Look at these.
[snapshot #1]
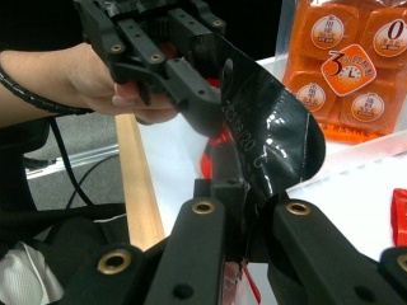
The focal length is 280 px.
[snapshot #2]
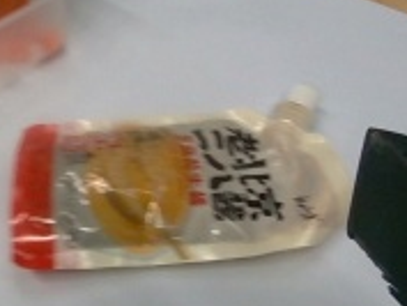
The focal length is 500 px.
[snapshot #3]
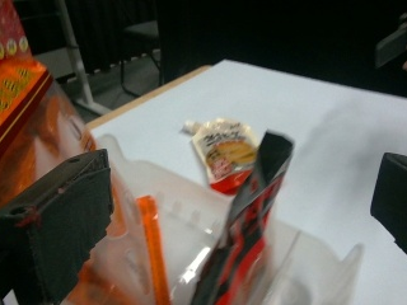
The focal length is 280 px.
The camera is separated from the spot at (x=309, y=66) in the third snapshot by 118.1cm.
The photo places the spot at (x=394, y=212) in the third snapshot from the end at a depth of 27.0cm.
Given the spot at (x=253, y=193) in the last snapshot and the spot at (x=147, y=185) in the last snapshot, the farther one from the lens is the spot at (x=147, y=185) in the last snapshot.
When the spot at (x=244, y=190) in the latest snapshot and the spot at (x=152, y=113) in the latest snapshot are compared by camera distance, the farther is the spot at (x=152, y=113) in the latest snapshot.
